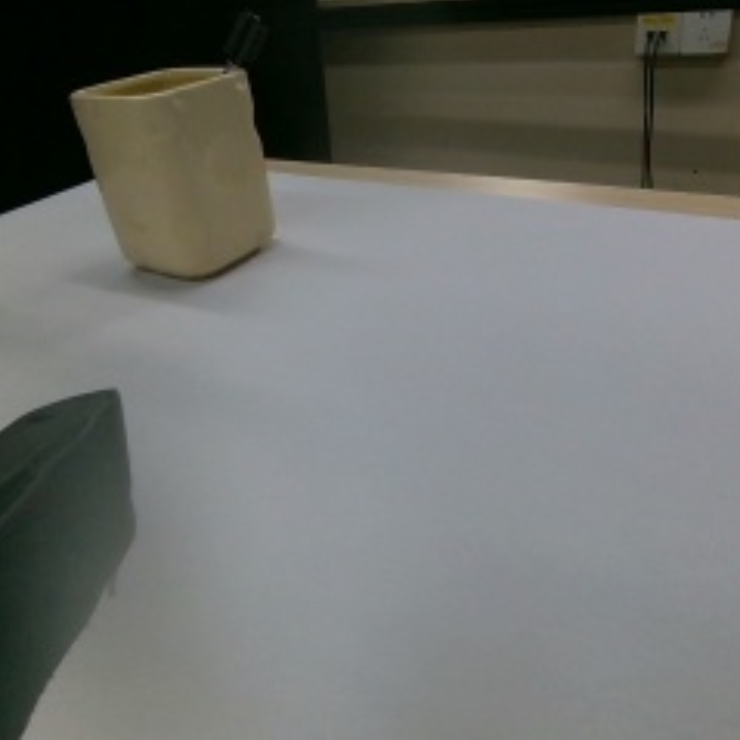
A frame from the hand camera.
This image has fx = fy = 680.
I'm wondering whether the cup is less wide than 2 inches. Reply YES or NO. -> NO
